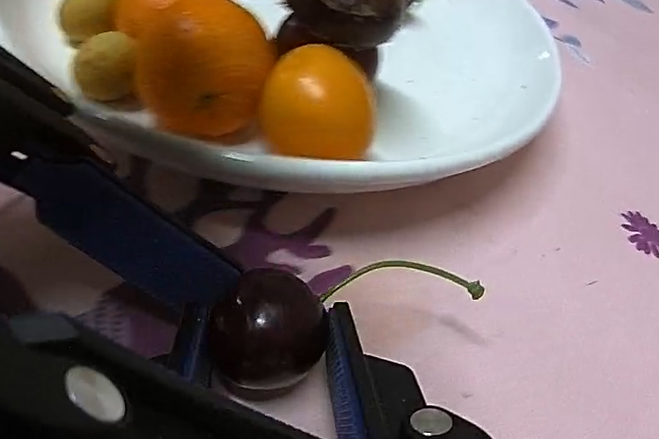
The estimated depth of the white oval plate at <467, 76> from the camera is 23 cm.
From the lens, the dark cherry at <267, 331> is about 11 cm away.
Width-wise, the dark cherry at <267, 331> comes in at 3 cm.
